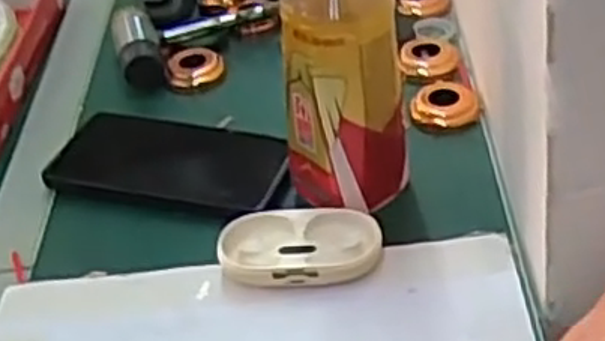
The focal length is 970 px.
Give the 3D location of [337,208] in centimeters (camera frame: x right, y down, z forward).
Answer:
(2.1, 2.3, 59.9)

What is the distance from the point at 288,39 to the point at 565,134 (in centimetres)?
17.0

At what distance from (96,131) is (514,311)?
0.322 metres

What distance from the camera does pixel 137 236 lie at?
63.0cm

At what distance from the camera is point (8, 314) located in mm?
580

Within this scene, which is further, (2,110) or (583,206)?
(2,110)

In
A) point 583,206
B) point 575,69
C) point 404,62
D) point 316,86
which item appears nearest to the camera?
point 575,69

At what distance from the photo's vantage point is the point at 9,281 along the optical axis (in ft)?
2.033

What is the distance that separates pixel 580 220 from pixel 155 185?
28.2 centimetres

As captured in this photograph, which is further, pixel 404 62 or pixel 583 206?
pixel 404 62

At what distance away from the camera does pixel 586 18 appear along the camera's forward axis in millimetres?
424

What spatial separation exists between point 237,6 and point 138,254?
0.932 ft

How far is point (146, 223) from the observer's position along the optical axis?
2.080ft

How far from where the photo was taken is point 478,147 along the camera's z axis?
26.24 inches

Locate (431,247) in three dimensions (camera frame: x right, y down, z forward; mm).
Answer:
(78, 46, 583)

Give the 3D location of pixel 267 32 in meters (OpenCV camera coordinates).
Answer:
(-0.028, -0.114, 0.801)

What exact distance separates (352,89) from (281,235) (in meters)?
0.100

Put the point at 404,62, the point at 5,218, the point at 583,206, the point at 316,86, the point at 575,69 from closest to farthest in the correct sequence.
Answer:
the point at 575,69
the point at 583,206
the point at 316,86
the point at 5,218
the point at 404,62

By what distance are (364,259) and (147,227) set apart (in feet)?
0.503

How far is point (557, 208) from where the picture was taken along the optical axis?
493 mm

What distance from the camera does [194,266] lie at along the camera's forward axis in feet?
1.944

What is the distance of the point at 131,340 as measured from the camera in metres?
0.560

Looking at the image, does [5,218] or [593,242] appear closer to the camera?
[593,242]
